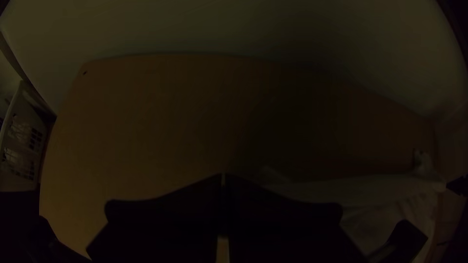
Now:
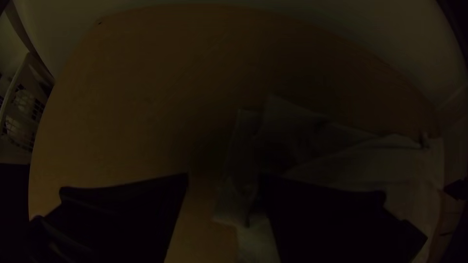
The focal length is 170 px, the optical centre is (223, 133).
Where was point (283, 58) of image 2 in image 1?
[284, 140]
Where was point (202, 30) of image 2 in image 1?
[193, 102]
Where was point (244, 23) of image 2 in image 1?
[242, 87]
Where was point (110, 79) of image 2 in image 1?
[101, 165]
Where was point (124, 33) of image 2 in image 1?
[109, 96]
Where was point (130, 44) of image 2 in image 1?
[116, 116]
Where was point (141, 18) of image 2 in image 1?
[126, 74]
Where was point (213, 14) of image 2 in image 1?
[206, 72]
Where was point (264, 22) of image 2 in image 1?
[265, 81]
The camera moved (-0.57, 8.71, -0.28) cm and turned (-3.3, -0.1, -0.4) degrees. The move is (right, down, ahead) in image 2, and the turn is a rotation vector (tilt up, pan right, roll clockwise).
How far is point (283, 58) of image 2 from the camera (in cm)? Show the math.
In image 1: (284, 140)
Lens distortion: too large to triangulate
Depth ≈ 17.8 cm
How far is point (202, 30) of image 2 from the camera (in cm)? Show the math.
In image 1: (193, 102)
Lens distortion: too large to triangulate
Depth ≈ 18.7 cm
